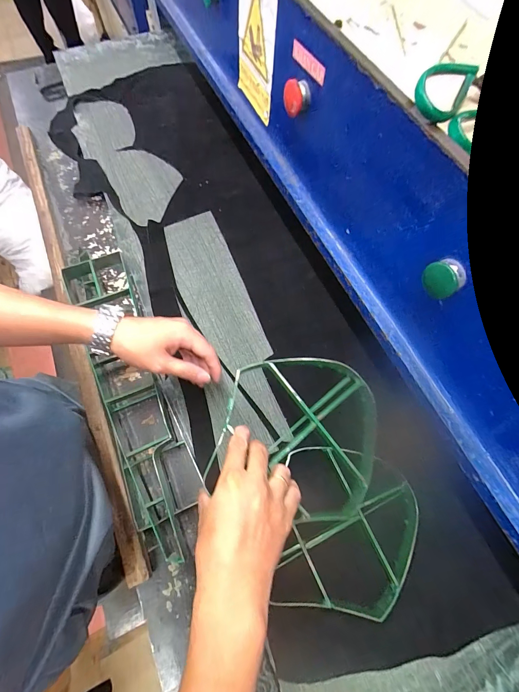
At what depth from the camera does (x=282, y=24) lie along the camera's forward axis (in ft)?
1.42

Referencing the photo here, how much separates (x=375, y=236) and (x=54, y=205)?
2.209ft

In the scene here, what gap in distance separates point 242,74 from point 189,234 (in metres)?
0.31

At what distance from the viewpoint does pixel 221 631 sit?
22.8 centimetres

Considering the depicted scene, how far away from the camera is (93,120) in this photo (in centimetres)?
73.6

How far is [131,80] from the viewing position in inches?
32.67

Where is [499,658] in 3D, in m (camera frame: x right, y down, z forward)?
(0.302, 0.393, 0.378)

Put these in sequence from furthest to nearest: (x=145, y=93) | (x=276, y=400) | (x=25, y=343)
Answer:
(x=145, y=93)
(x=276, y=400)
(x=25, y=343)

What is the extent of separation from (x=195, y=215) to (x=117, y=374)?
1.176 ft

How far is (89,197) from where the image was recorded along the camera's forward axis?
0.66 metres

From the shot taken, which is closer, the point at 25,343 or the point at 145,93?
the point at 25,343

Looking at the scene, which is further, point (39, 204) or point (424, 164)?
point (39, 204)

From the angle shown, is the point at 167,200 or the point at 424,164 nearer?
the point at 424,164

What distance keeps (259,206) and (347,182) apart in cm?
26.9

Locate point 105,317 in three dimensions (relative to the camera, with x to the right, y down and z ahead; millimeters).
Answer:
(-179, -33, 350)

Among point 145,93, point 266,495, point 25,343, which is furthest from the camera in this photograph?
point 145,93

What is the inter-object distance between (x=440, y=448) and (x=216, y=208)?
2.048 ft

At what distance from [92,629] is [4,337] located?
131.8 cm

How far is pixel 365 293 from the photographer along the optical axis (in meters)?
0.44

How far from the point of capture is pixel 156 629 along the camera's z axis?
15.70 inches

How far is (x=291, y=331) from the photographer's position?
1.744ft

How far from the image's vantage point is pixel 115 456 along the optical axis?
455 mm

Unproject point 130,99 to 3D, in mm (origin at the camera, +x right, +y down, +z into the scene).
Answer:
(-338, -642, 785)
